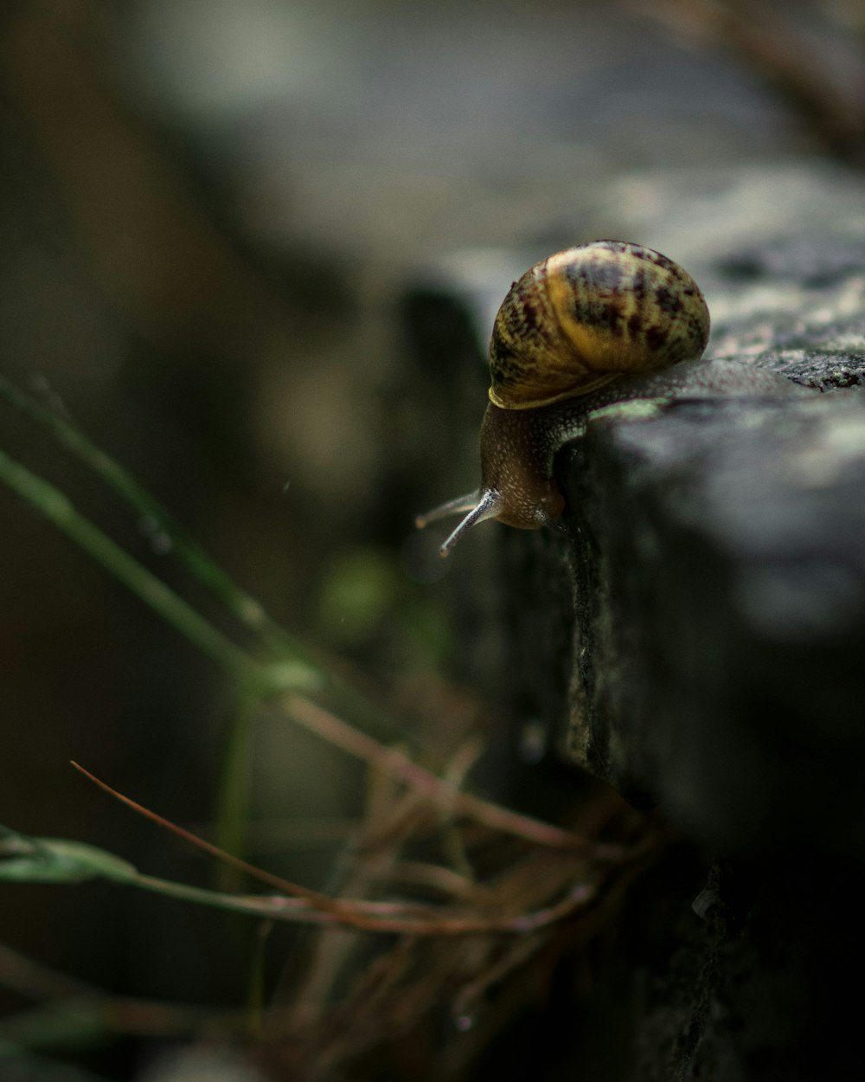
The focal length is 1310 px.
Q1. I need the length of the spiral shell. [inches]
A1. 1.1

